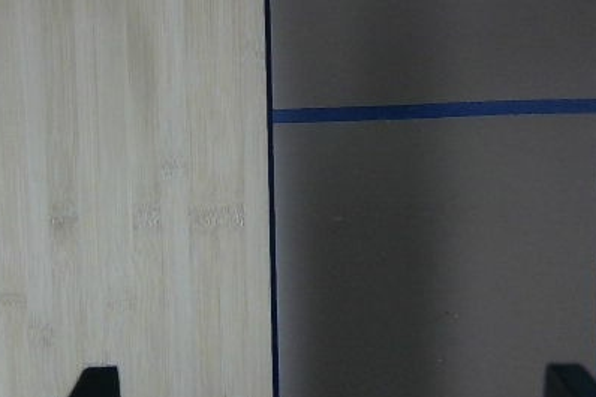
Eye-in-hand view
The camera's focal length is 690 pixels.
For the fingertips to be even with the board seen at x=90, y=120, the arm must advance 0.308 meters.
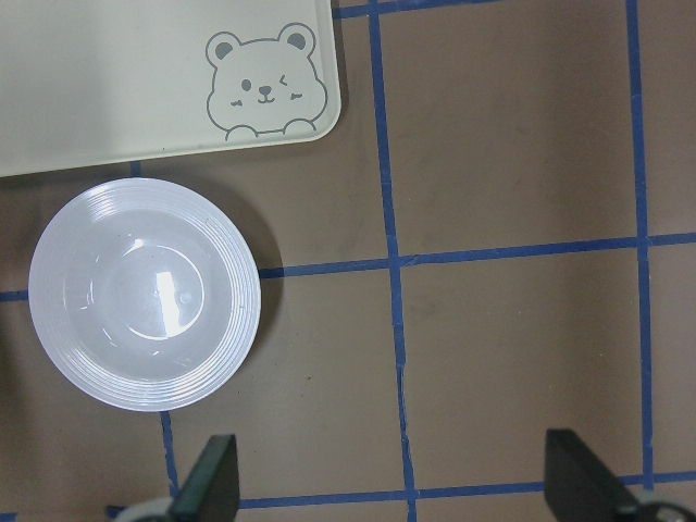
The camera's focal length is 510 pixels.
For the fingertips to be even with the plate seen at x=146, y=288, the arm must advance 0.343 meters.
